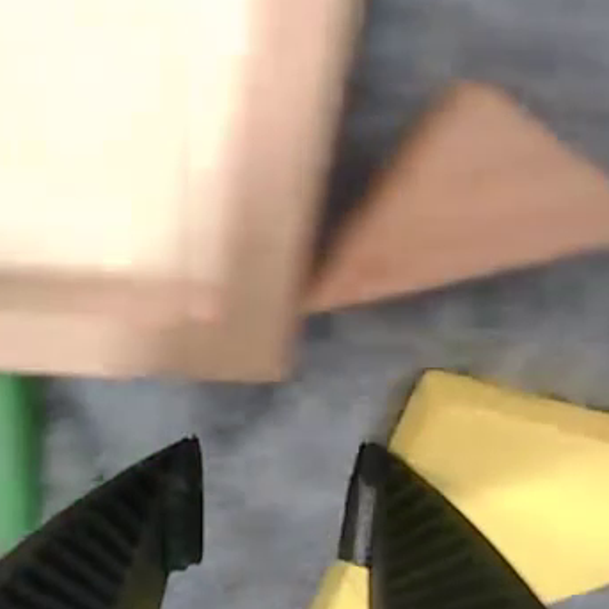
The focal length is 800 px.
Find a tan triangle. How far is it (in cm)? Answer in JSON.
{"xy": [483, 196], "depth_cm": 9.5}
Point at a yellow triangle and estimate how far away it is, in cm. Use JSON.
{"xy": [593, 499], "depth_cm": 12.4}
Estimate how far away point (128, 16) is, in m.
0.090
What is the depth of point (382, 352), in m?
0.118
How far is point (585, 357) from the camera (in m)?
0.120
